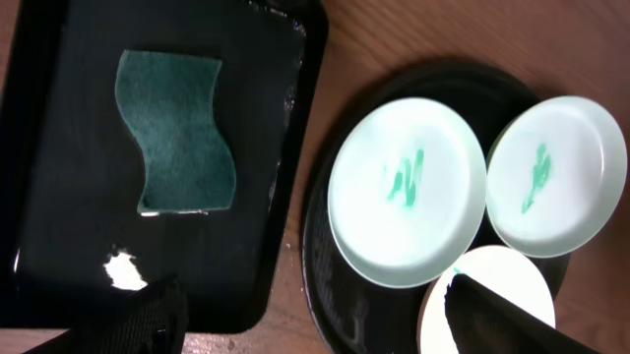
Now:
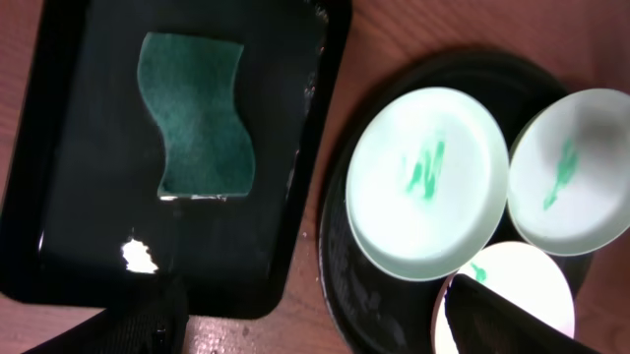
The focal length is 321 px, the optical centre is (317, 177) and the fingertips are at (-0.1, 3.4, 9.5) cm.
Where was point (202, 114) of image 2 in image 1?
[181, 129]
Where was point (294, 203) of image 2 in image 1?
[277, 213]
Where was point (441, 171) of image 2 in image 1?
[421, 179]
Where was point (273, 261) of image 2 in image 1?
[257, 272]
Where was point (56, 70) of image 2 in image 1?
[31, 88]
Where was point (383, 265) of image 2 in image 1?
[366, 274]
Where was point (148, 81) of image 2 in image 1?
[125, 97]
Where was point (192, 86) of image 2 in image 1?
[170, 101]
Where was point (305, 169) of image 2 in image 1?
[287, 179]
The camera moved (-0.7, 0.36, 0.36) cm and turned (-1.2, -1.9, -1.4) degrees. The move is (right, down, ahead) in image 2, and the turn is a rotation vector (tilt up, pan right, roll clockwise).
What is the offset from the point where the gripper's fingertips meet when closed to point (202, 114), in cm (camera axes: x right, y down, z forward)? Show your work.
Same point in image 1: (181, 129)
Lens distortion: small
Corrected for the turn = (181, 129) rotated by (1.2, 1.9, 1.4) degrees = (194, 120)
Parallax in x = 194 − 202 = -8 px, too small to triangulate
Depth by eye ≈ 23.2 cm
Right of the camera = (x − centre x) × depth / focal length = (202 − 317) × 23.2 / 321 = -8.3 cm
Down from the camera = (y − centre y) × depth / focal length = (114 − 177) × 23.2 / 321 = -4.6 cm
Offset = (right, down, depth) − fingertips = (-8.3, -4.6, 23.2) − (-0.1, 3.4, 9.5) = (-8.2, -8.0, 13.7) cm
Between the fingers? no
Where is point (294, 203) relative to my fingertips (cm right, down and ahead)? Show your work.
Same point in image 1: (277, 213)
Lens distortion: small
Corrected for the turn = (277, 213) rotated by (1.2, 1.9, 1.4) degrees = (287, 205)
Parallax in x = 287 − 294 = -7 px, too small to triangulate
Depth by eye ≈ 27.3 cm
Right of the camera = (x − centre x) × depth / focal length = (294 − 317) × 27.3 / 321 = -2.0 cm
Down from the camera = (y − centre y) × depth / focal length = (203 − 177) × 27.3 / 321 = 2.2 cm
Offset = (right, down, depth) − fingertips = (-2.0, 2.2, 27.3) − (-0.1, 3.4, 9.5) = (-1.9, -1.2, 17.8) cm
Between the fingers? no
